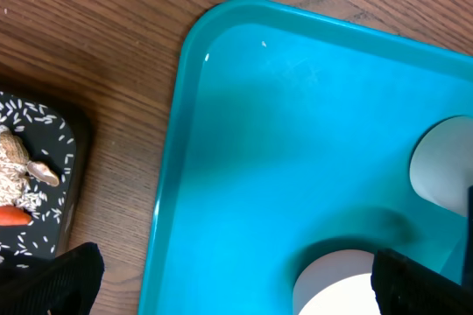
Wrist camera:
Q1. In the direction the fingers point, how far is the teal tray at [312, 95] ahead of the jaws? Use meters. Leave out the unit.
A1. 0.150

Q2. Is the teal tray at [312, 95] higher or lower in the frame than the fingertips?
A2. higher

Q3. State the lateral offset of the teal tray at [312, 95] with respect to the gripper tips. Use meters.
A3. 0.058 right

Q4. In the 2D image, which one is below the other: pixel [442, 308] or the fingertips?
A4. pixel [442, 308]

